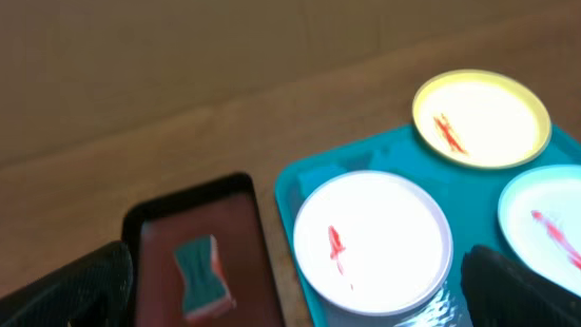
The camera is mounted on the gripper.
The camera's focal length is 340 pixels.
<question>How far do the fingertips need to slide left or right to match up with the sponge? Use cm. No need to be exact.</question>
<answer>left by 10</answer>
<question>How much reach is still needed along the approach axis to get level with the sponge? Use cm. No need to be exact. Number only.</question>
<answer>19</answer>
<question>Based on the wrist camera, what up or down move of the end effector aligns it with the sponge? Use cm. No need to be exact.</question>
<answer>down by 26</answer>
